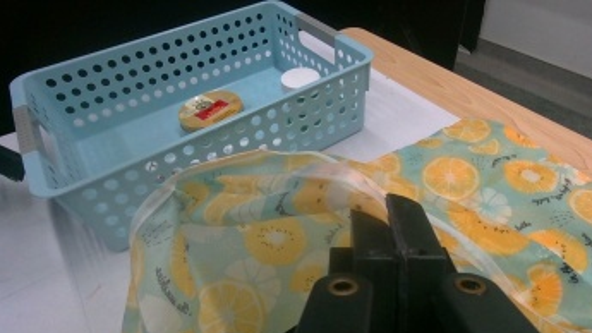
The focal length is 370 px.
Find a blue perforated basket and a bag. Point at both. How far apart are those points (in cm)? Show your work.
Blue perforated basket: pixel (38, 103), depth ≈ 36.1 cm
Bag: pixel (519, 181), depth ≈ 32.9 cm
Offset across the image ≈ 46.0 cm
Depth offset = 36.1 - 32.9 = 3.2 cm
Total distance = √(offset across the image² + depth offset²) = √(46.0² + 3.2²) = 46.1 cm
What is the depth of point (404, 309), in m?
0.079
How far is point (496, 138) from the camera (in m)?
0.368
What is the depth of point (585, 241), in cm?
28.3
